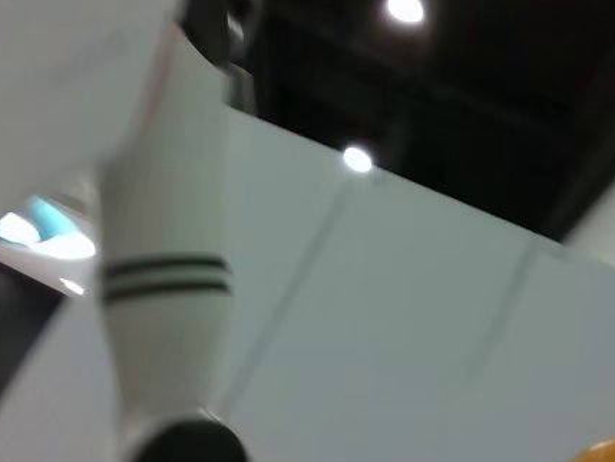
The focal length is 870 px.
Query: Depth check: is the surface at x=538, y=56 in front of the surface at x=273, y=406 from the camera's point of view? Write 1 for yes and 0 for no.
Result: 0
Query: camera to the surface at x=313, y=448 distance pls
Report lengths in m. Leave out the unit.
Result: 1.43
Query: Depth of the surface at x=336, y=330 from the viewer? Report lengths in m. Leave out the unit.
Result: 1.51
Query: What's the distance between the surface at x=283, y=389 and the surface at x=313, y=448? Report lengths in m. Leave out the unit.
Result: 0.11
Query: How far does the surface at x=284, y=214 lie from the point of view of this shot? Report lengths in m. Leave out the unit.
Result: 1.60
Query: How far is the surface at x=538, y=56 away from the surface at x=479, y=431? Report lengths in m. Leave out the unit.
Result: 3.28
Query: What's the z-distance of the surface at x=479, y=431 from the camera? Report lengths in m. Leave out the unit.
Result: 1.42
